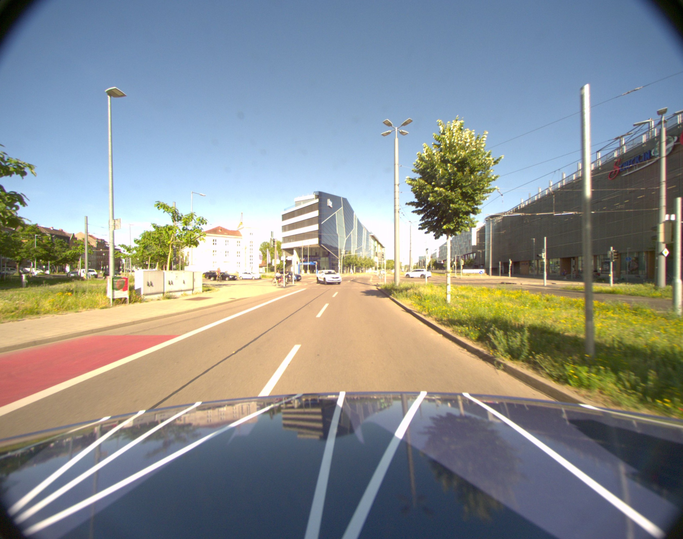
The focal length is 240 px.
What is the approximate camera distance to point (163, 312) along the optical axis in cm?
942

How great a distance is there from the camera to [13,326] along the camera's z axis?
6801 mm

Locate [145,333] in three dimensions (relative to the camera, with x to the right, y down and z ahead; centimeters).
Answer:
(-559, 175, 680)

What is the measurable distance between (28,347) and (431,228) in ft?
37.2

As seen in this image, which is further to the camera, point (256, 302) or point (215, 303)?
point (256, 302)

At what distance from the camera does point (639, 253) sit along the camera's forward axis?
39.3 meters

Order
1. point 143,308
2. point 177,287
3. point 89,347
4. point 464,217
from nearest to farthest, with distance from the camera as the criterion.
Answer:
1. point 89,347
2. point 464,217
3. point 143,308
4. point 177,287

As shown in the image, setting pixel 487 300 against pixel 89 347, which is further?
pixel 487 300

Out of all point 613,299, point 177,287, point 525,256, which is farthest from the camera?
point 525,256

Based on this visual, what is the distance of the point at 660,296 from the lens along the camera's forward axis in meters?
12.8

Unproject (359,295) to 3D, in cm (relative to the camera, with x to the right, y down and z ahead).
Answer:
(115, 159, 1627)

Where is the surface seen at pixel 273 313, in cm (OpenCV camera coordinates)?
(-270, 163, 935)

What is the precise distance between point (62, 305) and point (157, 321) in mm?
4143

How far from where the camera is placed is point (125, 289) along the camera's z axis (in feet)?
32.5

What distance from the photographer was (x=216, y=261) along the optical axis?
76313 millimetres

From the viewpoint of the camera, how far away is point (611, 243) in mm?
44171

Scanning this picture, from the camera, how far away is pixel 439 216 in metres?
8.44

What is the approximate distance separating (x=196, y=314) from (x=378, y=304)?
7.92m

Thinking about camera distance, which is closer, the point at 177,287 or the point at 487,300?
the point at 487,300

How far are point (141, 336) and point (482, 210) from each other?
429 inches

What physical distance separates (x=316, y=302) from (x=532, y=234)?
93.1m

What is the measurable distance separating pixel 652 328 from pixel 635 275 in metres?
53.1

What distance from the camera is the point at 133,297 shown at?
11.2 m
